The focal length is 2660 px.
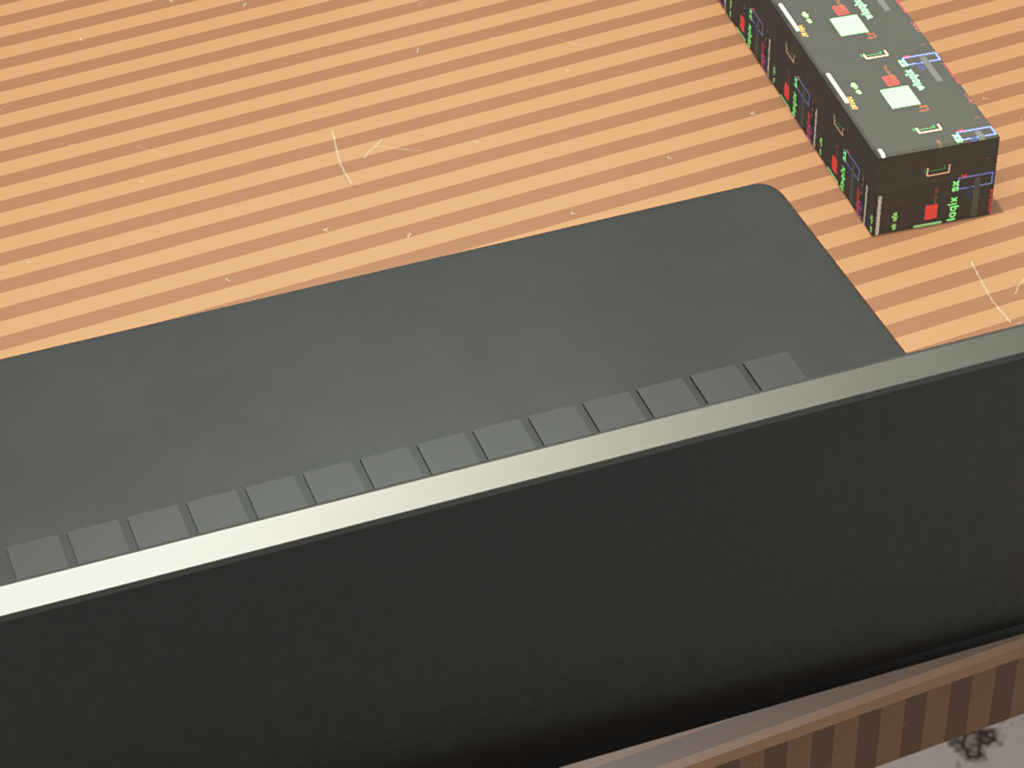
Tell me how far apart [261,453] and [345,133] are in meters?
0.199

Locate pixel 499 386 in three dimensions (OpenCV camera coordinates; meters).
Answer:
(-0.004, 0.001, 0.874)

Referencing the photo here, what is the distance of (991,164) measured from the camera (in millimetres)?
948

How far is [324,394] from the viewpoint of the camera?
87.3cm

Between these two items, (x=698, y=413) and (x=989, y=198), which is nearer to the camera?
(x=698, y=413)

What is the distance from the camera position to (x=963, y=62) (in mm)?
1042

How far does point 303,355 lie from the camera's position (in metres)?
0.889

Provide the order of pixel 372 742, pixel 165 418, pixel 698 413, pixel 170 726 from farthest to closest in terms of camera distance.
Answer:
pixel 165 418 > pixel 372 742 > pixel 170 726 > pixel 698 413

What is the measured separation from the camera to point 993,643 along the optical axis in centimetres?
79.7

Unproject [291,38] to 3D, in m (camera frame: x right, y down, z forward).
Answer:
(-0.088, -0.138, 1.063)

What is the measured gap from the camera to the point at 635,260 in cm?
92.6

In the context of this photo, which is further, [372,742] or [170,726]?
[372,742]

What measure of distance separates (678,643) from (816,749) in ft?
0.337

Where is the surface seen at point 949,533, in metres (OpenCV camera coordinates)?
(0.113, 0.039, 0.688)

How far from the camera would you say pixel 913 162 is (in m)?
0.938

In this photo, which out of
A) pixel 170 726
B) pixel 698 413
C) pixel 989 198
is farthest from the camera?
pixel 989 198

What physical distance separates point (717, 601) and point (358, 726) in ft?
0.315

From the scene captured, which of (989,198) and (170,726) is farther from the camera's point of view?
(989,198)

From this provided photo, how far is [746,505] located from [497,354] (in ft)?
0.918

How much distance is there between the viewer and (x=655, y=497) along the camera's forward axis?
59.2cm

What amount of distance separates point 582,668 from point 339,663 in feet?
0.291

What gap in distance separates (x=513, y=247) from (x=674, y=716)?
0.758 ft

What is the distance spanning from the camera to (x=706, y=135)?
100.6cm
